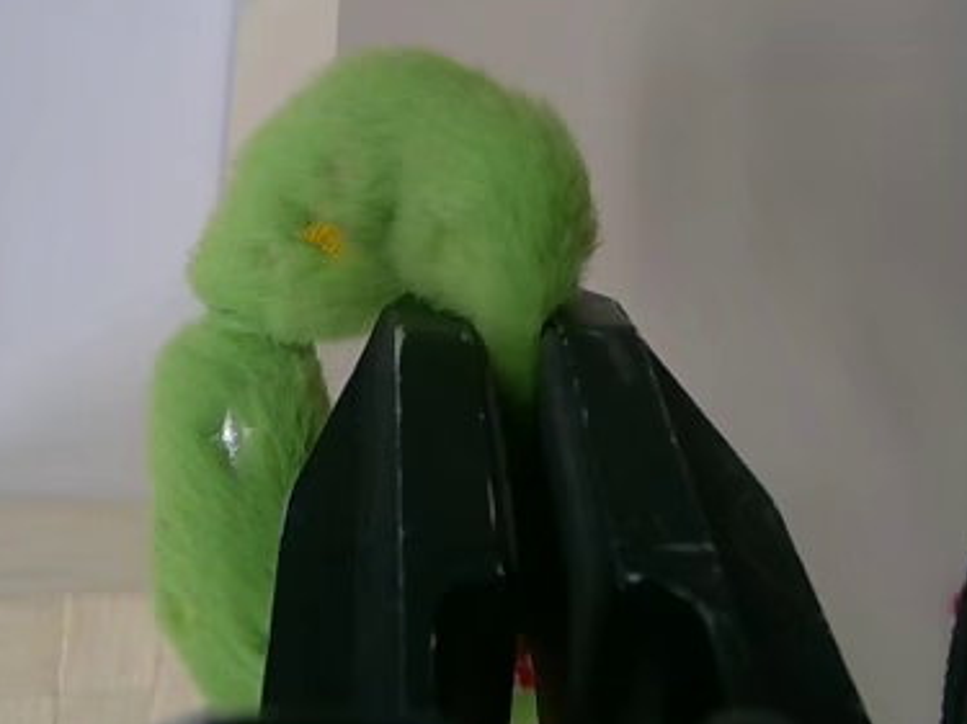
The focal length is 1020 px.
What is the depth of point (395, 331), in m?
0.08
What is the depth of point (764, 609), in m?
0.06
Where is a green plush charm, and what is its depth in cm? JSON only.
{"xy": [411, 176], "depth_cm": 8.8}
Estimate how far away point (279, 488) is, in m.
0.09
